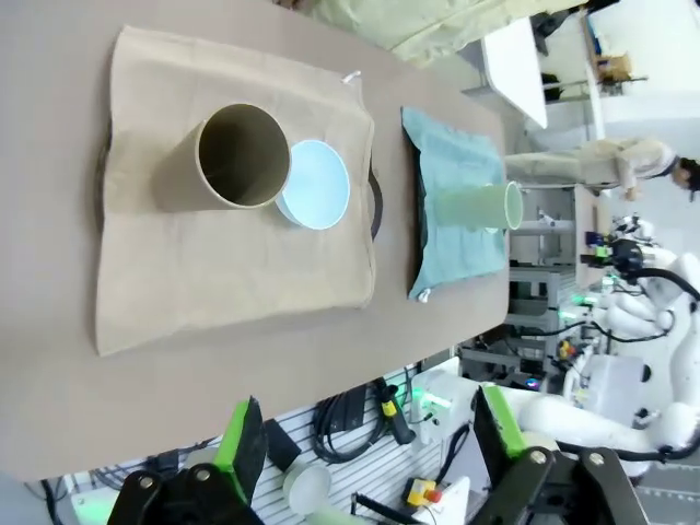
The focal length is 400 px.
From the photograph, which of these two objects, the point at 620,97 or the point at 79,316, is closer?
the point at 79,316

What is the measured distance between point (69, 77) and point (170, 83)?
0.388 feet

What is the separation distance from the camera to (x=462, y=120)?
0.87 meters

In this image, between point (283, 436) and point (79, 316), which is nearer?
point (79, 316)

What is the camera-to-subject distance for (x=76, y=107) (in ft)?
1.04

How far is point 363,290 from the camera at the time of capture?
0.61 metres

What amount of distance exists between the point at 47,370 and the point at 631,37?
229.61 inches

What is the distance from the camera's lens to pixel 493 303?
3.336ft

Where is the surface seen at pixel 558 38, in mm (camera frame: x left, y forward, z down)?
(-2326, 3448, -2542)

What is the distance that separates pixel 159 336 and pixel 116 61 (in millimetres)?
301

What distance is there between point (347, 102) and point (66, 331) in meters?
0.51

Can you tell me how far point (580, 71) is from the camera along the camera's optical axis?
327.2cm

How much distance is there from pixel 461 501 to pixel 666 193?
430.1 centimetres

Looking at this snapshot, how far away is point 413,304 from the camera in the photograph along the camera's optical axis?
0.75 metres

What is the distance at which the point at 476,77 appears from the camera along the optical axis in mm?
2882

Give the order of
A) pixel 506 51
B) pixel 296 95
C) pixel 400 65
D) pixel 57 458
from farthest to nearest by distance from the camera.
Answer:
pixel 506 51 > pixel 400 65 > pixel 296 95 > pixel 57 458

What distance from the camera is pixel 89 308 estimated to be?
13.65 inches

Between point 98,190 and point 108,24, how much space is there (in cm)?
19.5

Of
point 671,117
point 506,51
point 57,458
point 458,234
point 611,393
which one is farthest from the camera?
point 671,117

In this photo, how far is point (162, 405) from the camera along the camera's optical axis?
0.41 meters

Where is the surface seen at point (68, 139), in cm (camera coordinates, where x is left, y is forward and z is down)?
(28.5, 31.8, -13.1)

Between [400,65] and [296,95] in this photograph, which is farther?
[400,65]

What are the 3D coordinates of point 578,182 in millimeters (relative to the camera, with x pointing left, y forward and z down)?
(-1397, 2102, -523)
